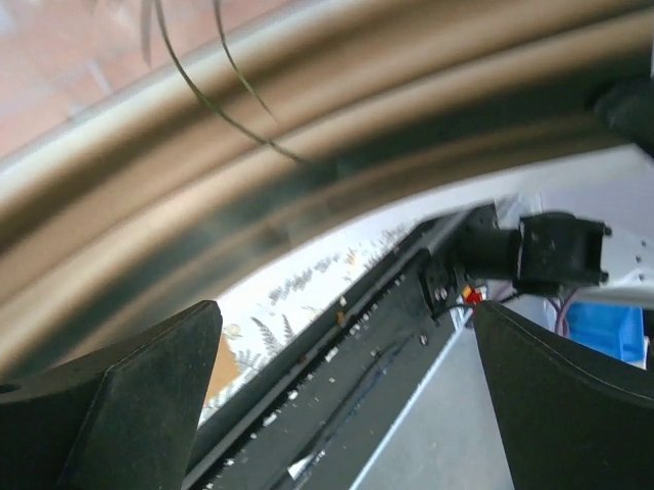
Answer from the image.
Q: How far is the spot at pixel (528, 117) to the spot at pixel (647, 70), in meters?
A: 0.050 m.
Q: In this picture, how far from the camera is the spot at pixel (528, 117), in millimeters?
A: 207 mm.
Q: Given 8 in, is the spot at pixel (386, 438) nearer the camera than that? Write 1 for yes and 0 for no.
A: 0
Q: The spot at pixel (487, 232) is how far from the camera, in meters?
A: 0.495 m.
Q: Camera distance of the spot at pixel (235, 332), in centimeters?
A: 29.7 cm.
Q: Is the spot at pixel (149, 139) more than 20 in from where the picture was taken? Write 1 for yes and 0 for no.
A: 0
